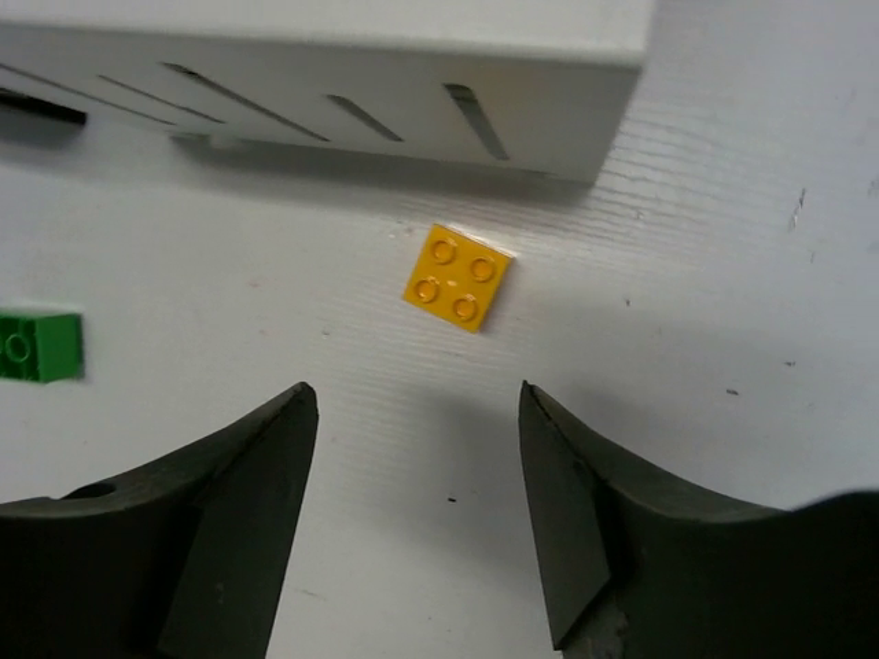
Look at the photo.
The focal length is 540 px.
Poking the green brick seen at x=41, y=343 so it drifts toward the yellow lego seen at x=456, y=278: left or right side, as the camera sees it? Left.
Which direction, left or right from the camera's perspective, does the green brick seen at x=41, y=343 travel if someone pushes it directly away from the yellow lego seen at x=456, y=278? Left.
